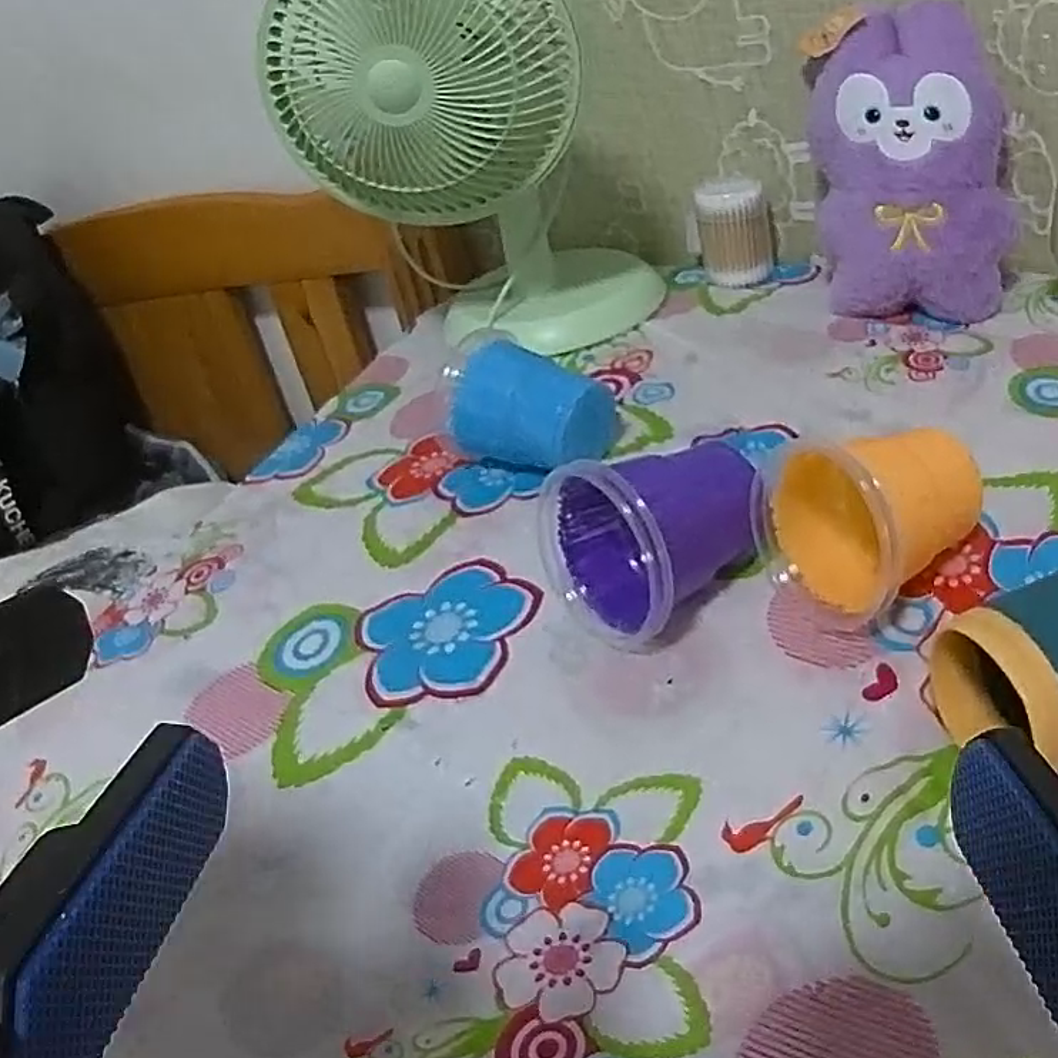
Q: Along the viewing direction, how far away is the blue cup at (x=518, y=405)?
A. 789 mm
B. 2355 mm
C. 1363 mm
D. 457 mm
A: D
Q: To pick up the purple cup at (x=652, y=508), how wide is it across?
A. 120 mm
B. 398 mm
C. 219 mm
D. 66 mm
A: D
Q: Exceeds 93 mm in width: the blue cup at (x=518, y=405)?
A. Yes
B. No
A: B
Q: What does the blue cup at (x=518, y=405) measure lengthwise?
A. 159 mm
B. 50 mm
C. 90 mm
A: C
